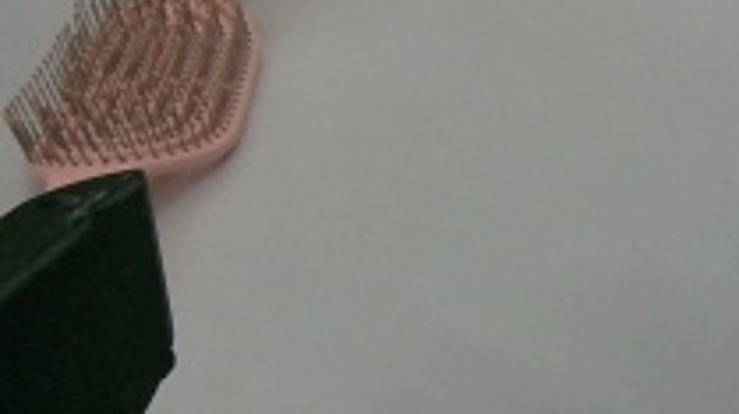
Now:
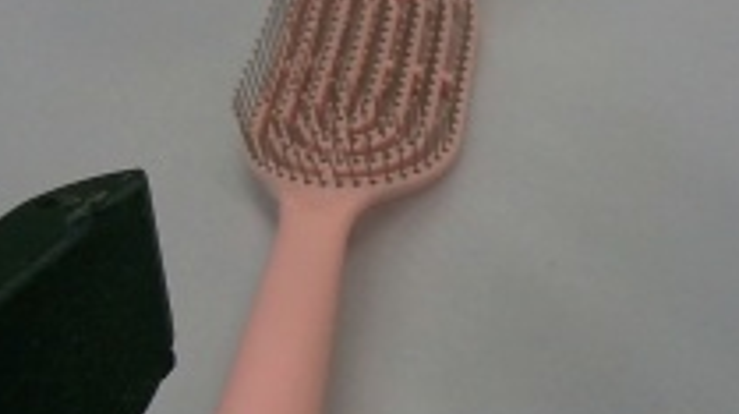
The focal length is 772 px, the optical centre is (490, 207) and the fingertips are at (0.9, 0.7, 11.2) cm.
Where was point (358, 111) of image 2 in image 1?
[135, 115]
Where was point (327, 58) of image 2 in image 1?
[108, 83]
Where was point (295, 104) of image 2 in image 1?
[76, 120]
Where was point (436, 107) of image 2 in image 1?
[212, 108]
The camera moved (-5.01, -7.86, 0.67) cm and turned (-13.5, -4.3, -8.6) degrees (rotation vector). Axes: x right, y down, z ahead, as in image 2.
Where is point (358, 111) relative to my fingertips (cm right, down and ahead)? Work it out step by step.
Match in image 1: (135, 115)
Lens distortion: small
Corrected for the turn = (135, 115) rotated by (13.5, 4.3, 8.6) degrees = (214, -123)
Disparity in y = -123 - 111 = -234 px
Pixels from centre = -123 - 207 = -330 px
Depth = (focal length * move down - pixels from centre * move ahead) / disparity = (772 * (-7.86) - (-330) * 0.67) / (-234) = (-6067.92 - (-221.1)) / (-234) = -5846.82 / (-234) = 25.0 cm
Right of the camera = (x - centre x) * depth / focal length = (358 - 490) * 25.0 / 772 = -4.3 cm
Down from the camera = (y - centre y) * depth / focal length = (111 - 207) * 25.0 / 772 = -3.1 cm
From the fingertips = (right, down, depth) - fingertips = (-4.3, -3.1, 25.0) - (0.9, 0.7, 11.2) = (-5.2, -3.8, 13.8) cm
If I closed now, would that point be between the fingertips? no
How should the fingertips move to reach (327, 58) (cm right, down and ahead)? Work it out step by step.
Match in image 1: (108, 83)
Lens distortion: small
Corrected for the turn = (108, 83) rotated by (13.5, 4.3, 8.6) degrees = (189, -162)
Disparity in y = -162 - 58 = -220 px
Pixels from centre = -162 - 207 = -369 px
Depth = (focal length * move down - pixels from centre * move ahead) / disparity = (772 * (-7.86) - (-369) * 0.67) / (-220) = (-6067.92 - (-247.23)) / (-220) = -5820.69 / (-220) = 26.5 cm
Right of the camera = (x - centre x) * depth / focal length = (327 - 490) * 26.5 / 772 = -5.6 cm
Down from the camera = (y - centre y) * depth / focal length = (58 - 207) * 26.5 / 772 = -5.1 cm
From the fingertips = (right, down, depth) - fingertips = (-5.6, -5.1, 26.5) - (0.9, 0.7, 11.2) = (-6.5, -5.8, 15.3) cm
If I closed now, would that point be between the fingertips? no
